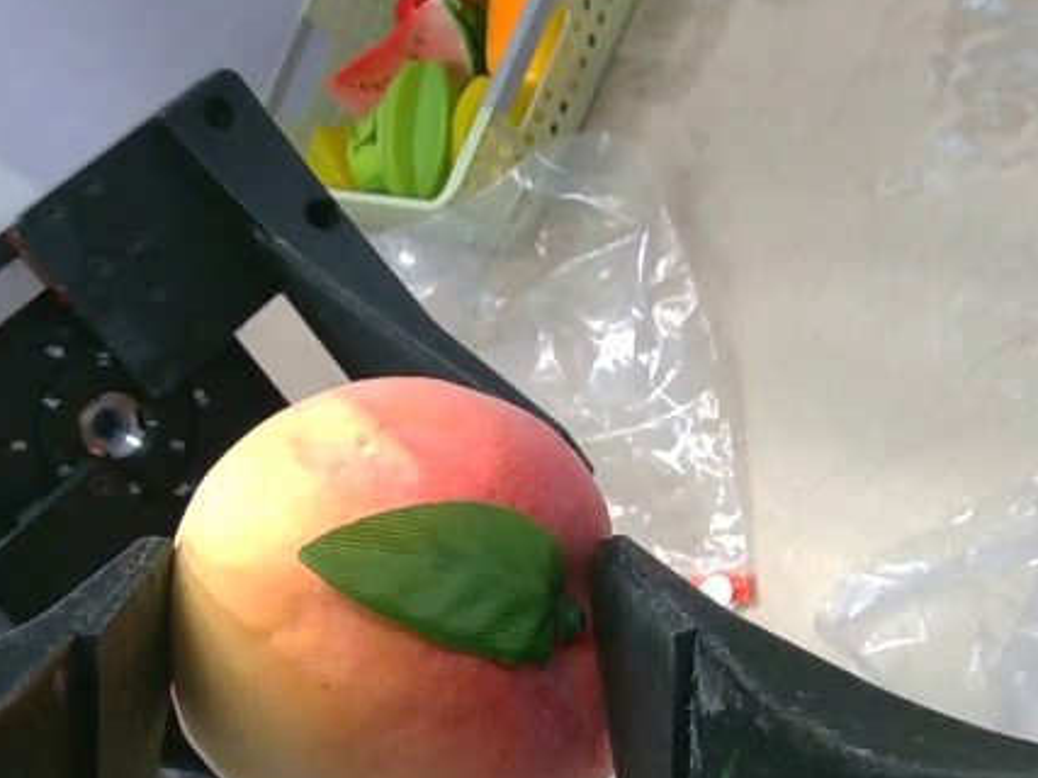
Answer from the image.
> If the robot must leave behind whichever item appears nearer the top of the photo, which of the green leaf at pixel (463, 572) or the yellow-orange fruit at pixel (397, 752) does it take?
a) the green leaf b) the yellow-orange fruit
b) the yellow-orange fruit
> Reading the picture as a north-up map, is the yellow-orange fruit at pixel (397, 752) further south than the green leaf?
a) no b) yes
b) yes
